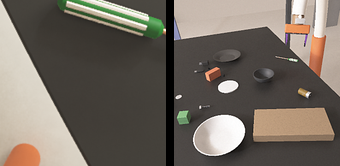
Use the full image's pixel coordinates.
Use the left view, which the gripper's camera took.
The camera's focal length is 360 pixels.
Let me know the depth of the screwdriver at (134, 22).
approx. 18.3 centimeters
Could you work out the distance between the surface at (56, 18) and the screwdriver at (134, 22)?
approx. 4.2 centimeters
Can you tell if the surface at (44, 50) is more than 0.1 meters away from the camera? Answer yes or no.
yes
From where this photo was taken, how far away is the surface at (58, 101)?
approx. 19.6 centimeters
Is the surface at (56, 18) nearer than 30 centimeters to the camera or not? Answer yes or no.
yes
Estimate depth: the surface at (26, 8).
approx. 19.1 centimeters
